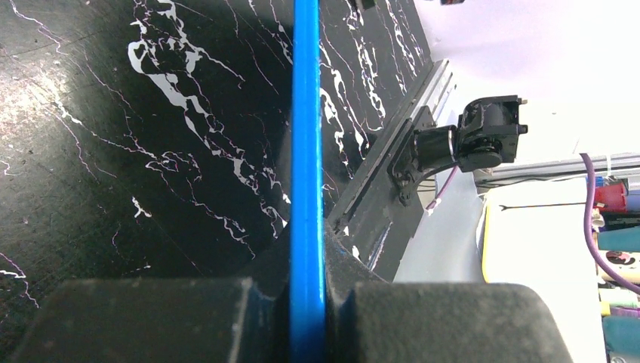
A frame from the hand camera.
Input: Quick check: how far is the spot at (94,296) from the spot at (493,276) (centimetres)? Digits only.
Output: 84.6
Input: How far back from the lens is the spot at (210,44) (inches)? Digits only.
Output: 9.9
